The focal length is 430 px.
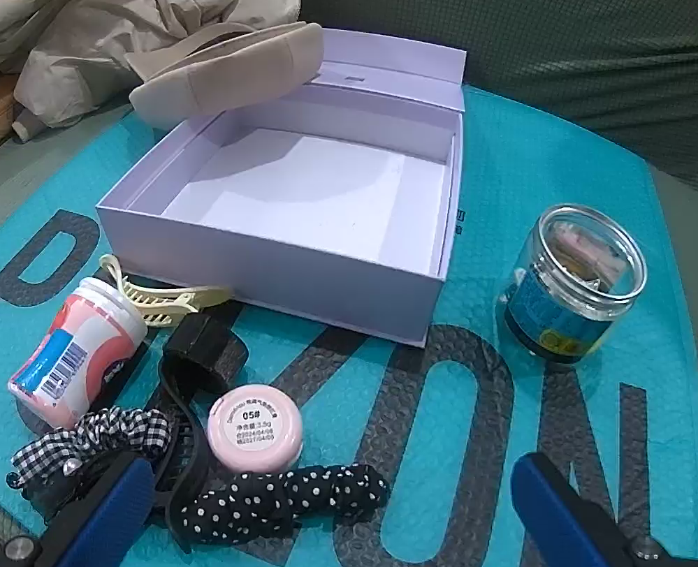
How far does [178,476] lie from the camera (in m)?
0.181

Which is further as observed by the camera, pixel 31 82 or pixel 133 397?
pixel 31 82

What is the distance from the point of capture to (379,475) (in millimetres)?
195

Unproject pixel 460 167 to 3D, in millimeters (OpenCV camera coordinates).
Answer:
(79, -84, 295)

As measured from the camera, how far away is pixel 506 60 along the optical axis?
20.40 inches

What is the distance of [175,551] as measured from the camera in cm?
16.8

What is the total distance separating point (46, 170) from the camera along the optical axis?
37.9 centimetres

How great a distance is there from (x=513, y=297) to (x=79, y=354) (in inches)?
10.05

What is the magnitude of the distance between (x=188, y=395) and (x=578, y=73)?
604 mm

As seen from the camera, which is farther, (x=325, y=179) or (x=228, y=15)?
(x=228, y=15)

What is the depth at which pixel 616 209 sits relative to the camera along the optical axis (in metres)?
0.377

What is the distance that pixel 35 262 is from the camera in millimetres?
284

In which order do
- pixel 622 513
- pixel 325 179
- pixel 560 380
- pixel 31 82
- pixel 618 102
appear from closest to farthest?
pixel 622 513, pixel 560 380, pixel 325 179, pixel 31 82, pixel 618 102

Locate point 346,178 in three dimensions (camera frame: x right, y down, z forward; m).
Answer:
(-0.002, -0.091, 0.363)

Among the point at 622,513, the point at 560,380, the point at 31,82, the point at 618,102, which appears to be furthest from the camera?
the point at 618,102

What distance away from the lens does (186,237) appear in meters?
0.239

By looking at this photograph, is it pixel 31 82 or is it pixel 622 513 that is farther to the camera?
pixel 31 82

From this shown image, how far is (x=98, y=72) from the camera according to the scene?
43.5 cm

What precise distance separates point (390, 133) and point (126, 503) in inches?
14.77

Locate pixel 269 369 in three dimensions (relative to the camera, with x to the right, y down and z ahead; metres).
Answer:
(-0.046, 0.050, 0.243)

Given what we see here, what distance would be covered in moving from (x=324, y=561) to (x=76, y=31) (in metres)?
0.621

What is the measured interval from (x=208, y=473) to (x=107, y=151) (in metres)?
0.354

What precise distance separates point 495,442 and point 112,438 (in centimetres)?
20.6
